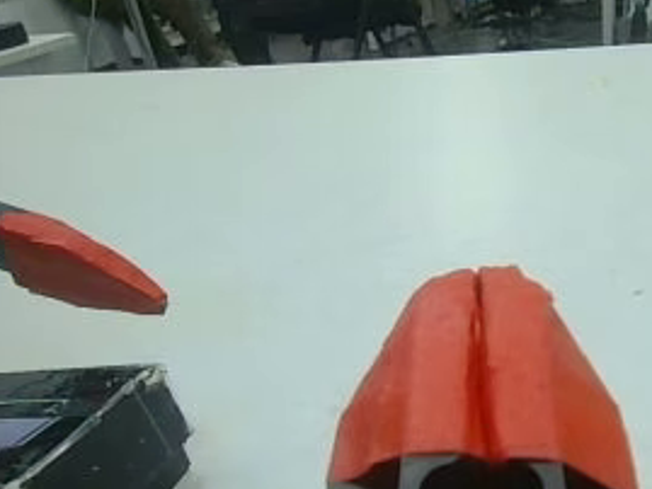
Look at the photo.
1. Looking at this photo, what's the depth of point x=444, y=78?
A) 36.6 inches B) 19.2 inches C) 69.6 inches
B)
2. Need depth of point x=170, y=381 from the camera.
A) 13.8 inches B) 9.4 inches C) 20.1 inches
B)
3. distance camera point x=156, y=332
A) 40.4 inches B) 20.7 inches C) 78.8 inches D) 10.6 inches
D)
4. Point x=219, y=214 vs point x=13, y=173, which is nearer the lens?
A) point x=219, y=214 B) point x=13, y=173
A)
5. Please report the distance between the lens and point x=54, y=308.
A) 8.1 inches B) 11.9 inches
B)
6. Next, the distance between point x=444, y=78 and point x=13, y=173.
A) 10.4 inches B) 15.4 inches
A)
